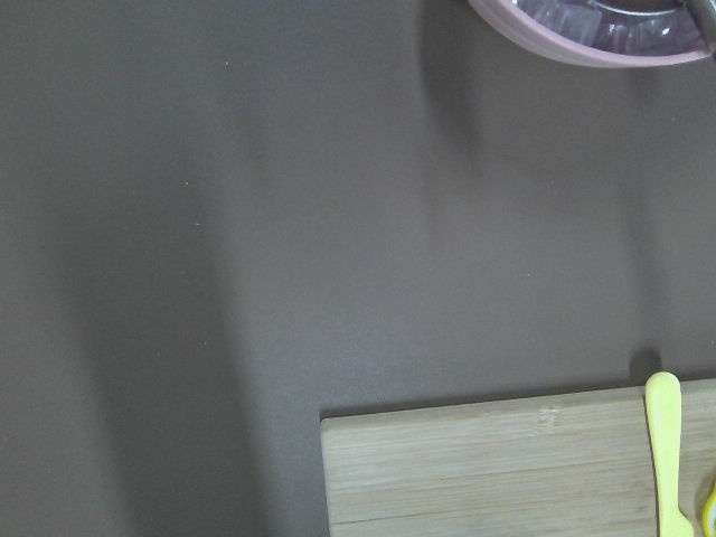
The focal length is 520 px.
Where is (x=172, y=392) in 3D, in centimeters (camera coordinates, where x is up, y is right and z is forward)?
(-8.0, -11.9, 32.9)

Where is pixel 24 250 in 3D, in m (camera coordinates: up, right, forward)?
(0.010, -0.203, 0.313)

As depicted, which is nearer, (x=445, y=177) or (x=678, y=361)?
(x=445, y=177)

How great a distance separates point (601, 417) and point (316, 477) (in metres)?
0.190

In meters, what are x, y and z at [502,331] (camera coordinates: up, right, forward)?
(-0.042, 0.093, 0.335)

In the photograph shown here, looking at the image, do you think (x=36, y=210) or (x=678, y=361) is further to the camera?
(x=678, y=361)

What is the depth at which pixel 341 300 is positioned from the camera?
32.7cm

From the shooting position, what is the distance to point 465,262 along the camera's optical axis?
0.328 meters

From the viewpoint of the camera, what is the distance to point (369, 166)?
31.7cm

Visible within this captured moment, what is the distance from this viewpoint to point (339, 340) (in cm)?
33.0

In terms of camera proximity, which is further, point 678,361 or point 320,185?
point 678,361

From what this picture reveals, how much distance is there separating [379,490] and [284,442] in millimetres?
69

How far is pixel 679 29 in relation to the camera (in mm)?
232

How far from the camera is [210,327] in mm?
325

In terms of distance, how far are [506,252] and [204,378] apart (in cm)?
20.8

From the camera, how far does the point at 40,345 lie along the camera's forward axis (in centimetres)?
32.1

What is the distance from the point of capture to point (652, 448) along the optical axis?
13.34 inches

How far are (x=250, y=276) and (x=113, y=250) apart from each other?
0.275ft

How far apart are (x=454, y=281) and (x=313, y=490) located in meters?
0.166

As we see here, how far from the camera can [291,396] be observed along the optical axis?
33.3 centimetres

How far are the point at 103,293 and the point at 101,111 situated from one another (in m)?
0.109
